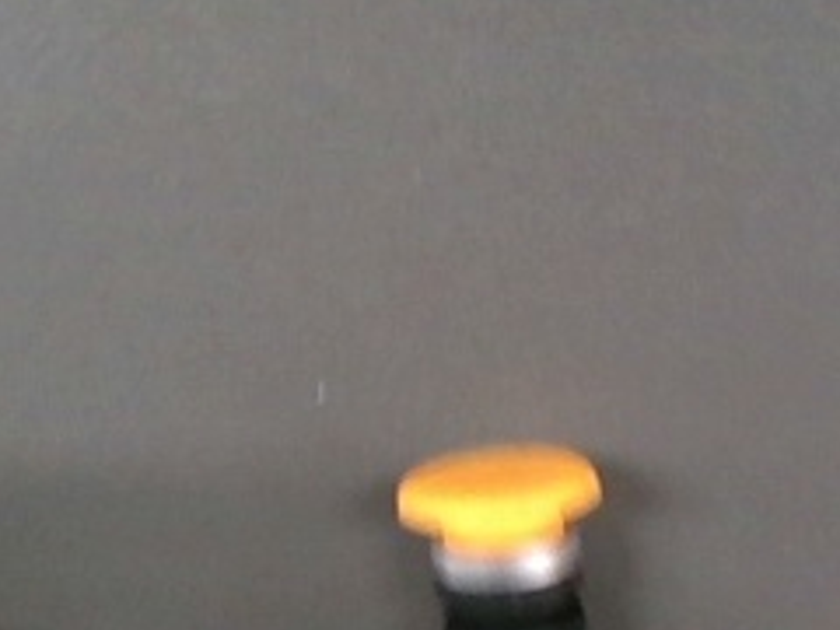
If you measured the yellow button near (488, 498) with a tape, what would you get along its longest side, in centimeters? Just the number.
3.8
